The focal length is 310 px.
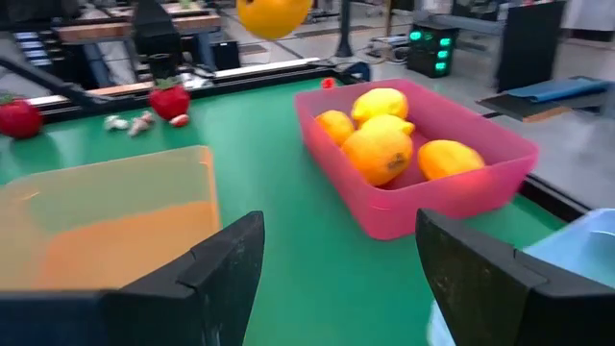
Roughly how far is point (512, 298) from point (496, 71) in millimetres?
3325

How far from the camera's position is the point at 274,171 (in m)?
0.41

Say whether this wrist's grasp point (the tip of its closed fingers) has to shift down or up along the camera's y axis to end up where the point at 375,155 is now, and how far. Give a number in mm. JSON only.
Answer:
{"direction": "up", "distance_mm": 36}

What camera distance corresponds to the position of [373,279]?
264 millimetres

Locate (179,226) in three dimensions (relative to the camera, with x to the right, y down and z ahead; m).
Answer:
(-0.133, 0.057, 0.325)

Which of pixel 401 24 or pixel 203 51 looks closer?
pixel 203 51

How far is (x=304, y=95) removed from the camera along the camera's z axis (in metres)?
0.46

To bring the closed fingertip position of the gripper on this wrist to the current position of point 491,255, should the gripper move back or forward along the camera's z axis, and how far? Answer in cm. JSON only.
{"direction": "back", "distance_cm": 3.8}

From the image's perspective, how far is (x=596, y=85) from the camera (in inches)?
105.42

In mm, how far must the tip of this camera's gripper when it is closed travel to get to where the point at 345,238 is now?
203

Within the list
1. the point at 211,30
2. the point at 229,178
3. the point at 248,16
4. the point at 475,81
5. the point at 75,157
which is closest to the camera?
the point at 248,16

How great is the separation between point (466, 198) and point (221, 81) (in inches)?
22.60

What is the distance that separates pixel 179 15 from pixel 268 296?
1940 mm

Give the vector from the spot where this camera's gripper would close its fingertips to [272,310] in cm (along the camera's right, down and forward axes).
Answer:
(-3.7, 9.1, 13.6)

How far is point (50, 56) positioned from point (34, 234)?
6.346 feet

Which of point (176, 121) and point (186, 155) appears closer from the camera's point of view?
point (186, 155)

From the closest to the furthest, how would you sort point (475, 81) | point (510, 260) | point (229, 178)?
point (510, 260) → point (229, 178) → point (475, 81)

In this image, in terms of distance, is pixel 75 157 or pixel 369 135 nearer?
pixel 369 135

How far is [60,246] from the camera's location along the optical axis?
308 mm

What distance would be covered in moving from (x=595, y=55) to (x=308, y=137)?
455.7 centimetres

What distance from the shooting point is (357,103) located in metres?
0.46

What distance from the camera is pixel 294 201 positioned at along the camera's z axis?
0.36 metres

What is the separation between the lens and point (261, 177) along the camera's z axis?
39.8cm

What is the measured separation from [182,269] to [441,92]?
324.6 centimetres

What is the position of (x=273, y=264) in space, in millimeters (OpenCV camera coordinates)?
(-30, 84, 283)

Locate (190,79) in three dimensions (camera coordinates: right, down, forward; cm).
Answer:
(-25.5, -20.4, 68.6)

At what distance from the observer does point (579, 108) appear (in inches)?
98.43
